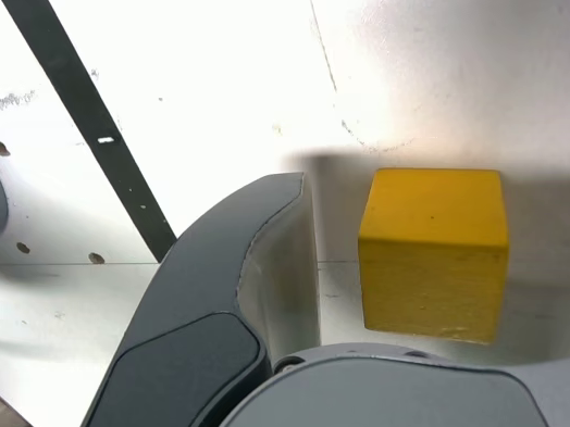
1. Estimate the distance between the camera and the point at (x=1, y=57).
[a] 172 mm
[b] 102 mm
[a] 172 mm
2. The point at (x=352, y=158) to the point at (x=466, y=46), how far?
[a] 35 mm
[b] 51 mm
[b] 51 mm
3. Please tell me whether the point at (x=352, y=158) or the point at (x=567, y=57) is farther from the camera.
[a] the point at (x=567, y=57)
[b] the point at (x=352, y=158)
[b] the point at (x=352, y=158)
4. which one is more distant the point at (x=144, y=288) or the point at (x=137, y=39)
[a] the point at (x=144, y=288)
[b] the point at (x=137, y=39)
[a] the point at (x=144, y=288)
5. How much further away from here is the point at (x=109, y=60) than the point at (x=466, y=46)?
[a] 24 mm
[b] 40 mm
[b] 40 mm
